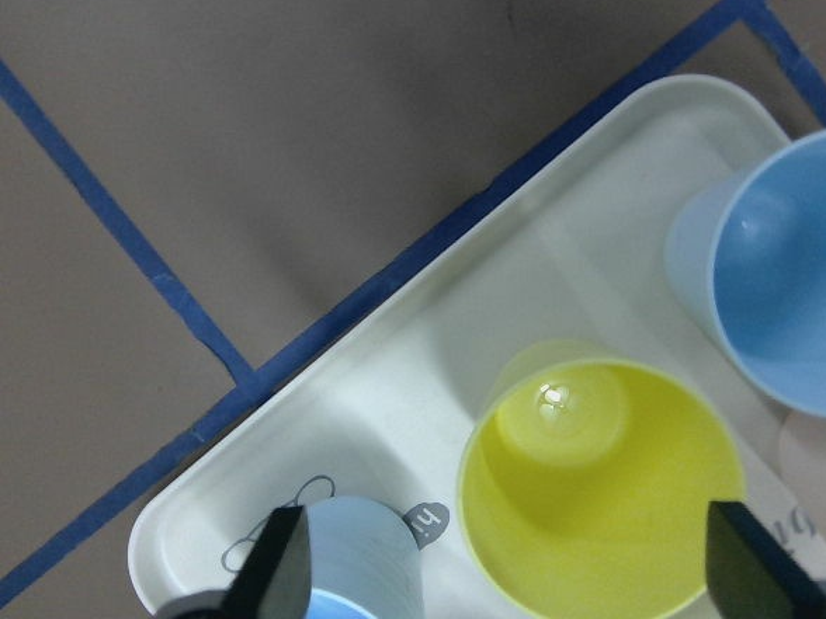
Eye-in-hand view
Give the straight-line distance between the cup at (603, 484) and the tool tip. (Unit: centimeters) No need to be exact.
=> 8 centimeters away.
